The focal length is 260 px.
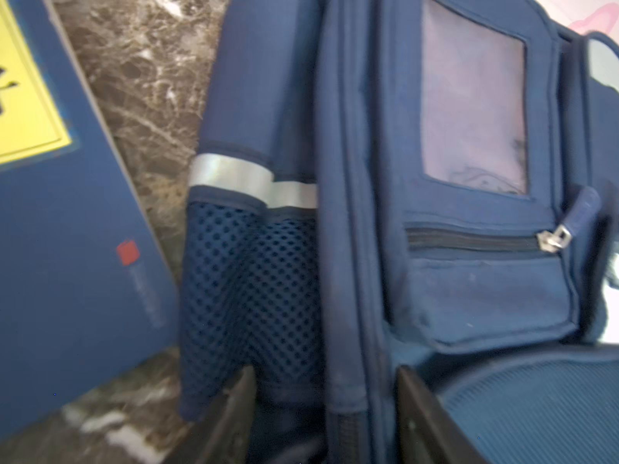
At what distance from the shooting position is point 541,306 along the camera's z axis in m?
0.123

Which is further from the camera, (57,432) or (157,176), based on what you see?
(157,176)

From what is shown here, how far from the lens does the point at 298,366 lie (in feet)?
0.305

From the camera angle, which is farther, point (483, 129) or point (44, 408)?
point (483, 129)

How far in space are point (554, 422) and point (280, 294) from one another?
13.9 centimetres

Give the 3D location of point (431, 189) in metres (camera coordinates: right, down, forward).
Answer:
(0.056, -0.018, 0.116)

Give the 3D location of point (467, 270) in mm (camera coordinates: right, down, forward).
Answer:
(72, 16, 114)

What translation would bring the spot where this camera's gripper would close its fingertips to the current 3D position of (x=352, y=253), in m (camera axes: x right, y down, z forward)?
(0.012, -0.043, 0.001)

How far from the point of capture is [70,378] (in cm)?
8.8

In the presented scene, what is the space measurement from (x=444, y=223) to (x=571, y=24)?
0.466m

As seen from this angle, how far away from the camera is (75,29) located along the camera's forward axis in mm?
119

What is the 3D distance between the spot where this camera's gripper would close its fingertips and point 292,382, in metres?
0.011

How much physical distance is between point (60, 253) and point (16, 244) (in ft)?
0.036

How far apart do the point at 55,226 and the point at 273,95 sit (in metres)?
0.085

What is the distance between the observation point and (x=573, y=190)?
5.94 inches

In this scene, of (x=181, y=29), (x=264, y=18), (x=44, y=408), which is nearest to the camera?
(x=44, y=408)

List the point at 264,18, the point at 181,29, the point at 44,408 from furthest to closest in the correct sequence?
the point at 181,29 > the point at 264,18 > the point at 44,408

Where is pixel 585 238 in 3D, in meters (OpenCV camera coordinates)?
(0.163, 0.004, 0.144)

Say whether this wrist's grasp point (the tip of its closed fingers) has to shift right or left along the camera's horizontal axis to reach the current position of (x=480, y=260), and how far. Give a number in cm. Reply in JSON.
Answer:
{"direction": "right", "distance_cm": 7.6}

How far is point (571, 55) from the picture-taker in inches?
6.96

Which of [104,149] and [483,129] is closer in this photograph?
[104,149]

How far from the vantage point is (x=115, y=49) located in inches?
4.83

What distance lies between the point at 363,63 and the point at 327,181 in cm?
5.8

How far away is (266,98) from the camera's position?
3.97 inches

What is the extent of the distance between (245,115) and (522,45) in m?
0.199

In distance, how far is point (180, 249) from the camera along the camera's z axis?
0.372 feet

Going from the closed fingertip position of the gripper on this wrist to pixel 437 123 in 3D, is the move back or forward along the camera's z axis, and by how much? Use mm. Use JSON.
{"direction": "forward", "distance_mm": 33}
